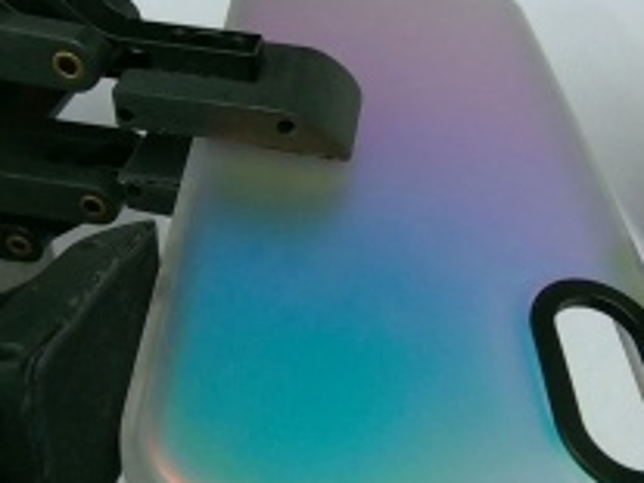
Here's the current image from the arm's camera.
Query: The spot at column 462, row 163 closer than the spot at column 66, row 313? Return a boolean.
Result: False
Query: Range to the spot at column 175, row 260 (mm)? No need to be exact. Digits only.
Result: 88
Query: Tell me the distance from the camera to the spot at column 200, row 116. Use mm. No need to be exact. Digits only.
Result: 113
